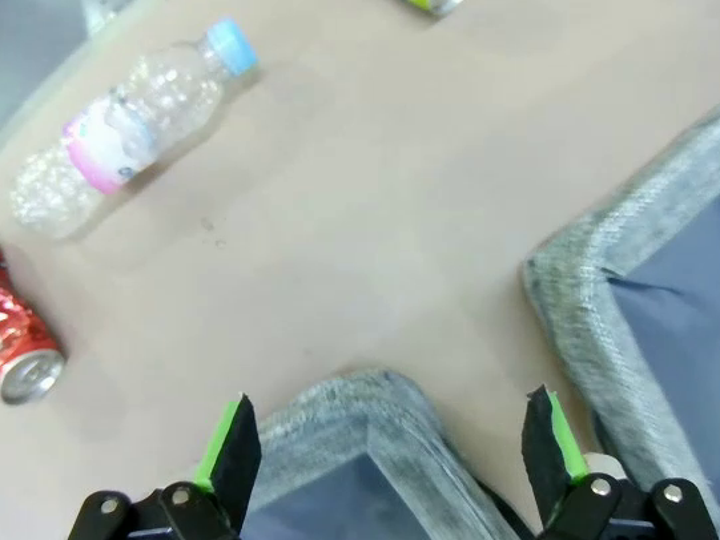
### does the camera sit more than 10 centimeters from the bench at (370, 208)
Yep.

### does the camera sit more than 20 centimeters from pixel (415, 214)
Yep.

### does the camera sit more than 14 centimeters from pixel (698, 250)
Yep.

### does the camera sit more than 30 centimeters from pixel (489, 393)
Nope.

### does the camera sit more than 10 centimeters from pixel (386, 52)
Yep.

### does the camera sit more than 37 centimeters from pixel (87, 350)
Nope.

